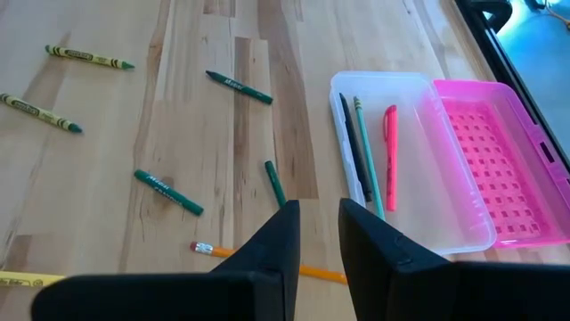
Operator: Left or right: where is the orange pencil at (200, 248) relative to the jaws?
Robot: That's left.
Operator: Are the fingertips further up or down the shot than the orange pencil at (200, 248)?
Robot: In the shot, the fingertips appear further up.
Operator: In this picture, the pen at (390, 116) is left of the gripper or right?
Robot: Right for the pen at (390, 116).
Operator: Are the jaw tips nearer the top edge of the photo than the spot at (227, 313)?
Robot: Yes.
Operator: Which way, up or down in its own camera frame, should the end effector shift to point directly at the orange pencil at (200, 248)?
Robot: Down, in its own frame.
